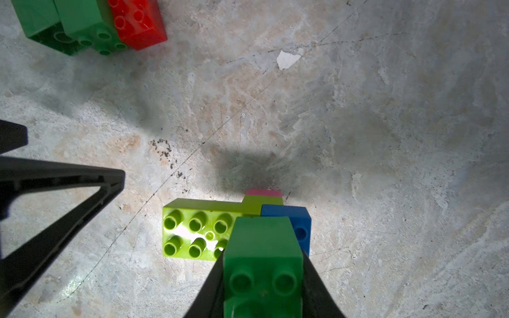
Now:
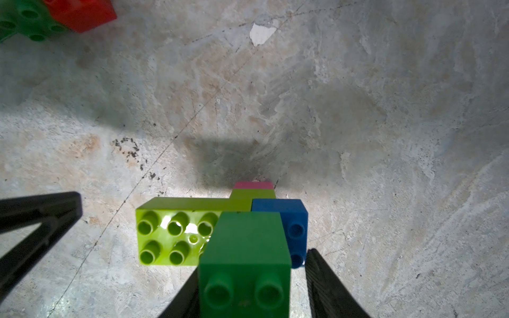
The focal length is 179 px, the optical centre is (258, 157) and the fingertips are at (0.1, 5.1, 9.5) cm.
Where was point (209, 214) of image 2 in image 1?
[225, 214]
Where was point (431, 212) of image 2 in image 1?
[443, 243]
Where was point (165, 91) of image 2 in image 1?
[199, 102]
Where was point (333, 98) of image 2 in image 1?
[349, 121]
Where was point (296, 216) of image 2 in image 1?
[301, 220]
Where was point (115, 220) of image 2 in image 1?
[143, 209]
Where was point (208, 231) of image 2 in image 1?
[223, 229]
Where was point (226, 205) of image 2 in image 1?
[240, 208]
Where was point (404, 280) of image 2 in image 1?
[409, 309]
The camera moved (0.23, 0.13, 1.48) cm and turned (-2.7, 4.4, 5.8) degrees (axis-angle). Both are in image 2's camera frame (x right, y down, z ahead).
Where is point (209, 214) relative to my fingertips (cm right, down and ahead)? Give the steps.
In image 1: (225, 214)
Lens distortion: small, but non-square pixels can throw off triangulation
Estimated depth ≈ 9.9 cm
Right of the camera ≈ -2.7 cm
Down from the camera ≈ 3.0 cm
Offset = (right, down, depth) - fingertips = (-2.7, 3.0, 9.9) - (0.1, 5.1, 9.5) = (-2.8, -2.1, 0.4) cm
Between the fingers? maybe
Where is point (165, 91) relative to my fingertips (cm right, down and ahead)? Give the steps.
In image 1: (199, 102)
Lens distortion: small
Without the rotation = (199, 102) rotated by (2.7, -4.4, -5.8) degrees = (176, 98)
Disparity in x = 176 - 165 = 11 px
Pixels from centre = 176 - 258 = -82 px
Depth = (focal length * move right - pixels from centre * move ahead) / disparity = (179 * 0.23 - (-82) * 1.48) / 11 = (41.17 - (-121.36)) / 11 = 162.53 / 11 = 14.8 cm
Right of the camera ≈ -7.8 cm
Down from the camera ≈ -5.1 cm
Offset = (right, down, depth) - fingertips = (-7.8, -5.1, 14.8) - (0.1, 5.1, 9.5) = (-7.9, -10.2, 5.3) cm
Between the fingers? no
